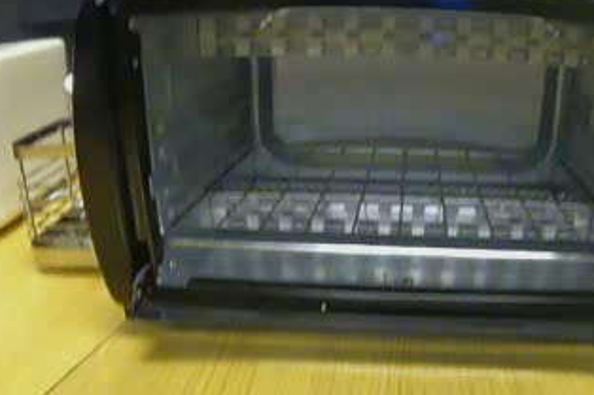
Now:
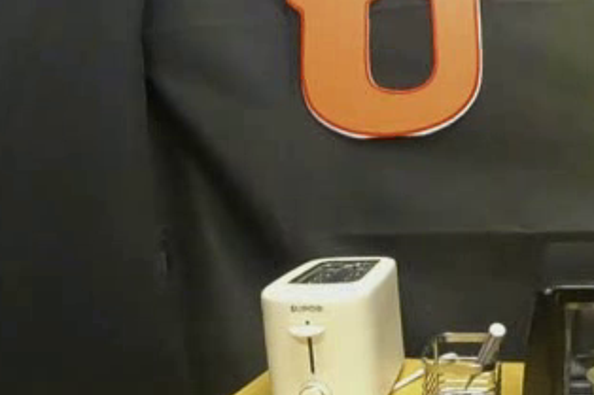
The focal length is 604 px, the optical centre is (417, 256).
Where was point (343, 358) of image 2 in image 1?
out of view
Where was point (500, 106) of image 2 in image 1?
out of view
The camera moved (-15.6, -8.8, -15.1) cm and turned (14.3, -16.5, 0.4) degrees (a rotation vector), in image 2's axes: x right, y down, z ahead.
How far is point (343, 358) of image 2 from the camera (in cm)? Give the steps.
Match in image 1: out of view, so can't triangulate
Depth by eye: about 56.5 cm
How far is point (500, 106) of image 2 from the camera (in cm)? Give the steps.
Match in image 1: out of view, so can't triangulate
Depth by eye: about 78.0 cm
